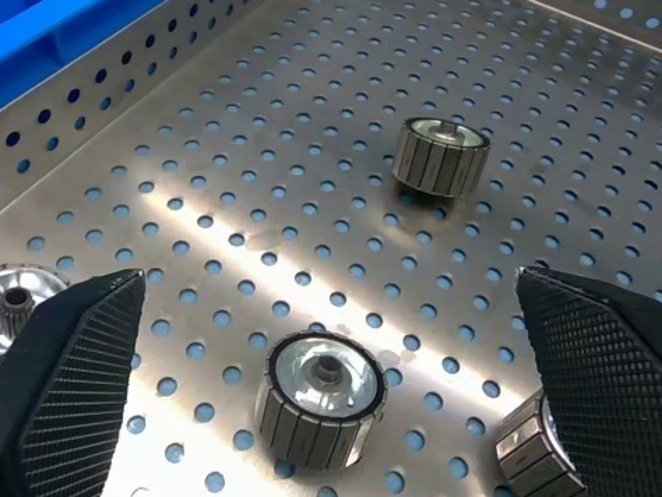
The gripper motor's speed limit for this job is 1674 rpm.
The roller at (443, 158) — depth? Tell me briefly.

It's roughly 235 mm from the lens.

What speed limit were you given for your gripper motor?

The gripper motor's speed limit is 1674 rpm.

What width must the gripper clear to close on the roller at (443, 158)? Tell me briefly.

It's about 37 mm across.

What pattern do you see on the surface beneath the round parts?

It has a regular pattern of small round holes.

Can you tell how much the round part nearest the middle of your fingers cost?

No, I can't tell its price from the photo.

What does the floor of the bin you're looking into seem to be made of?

Shiny metal, probably steel

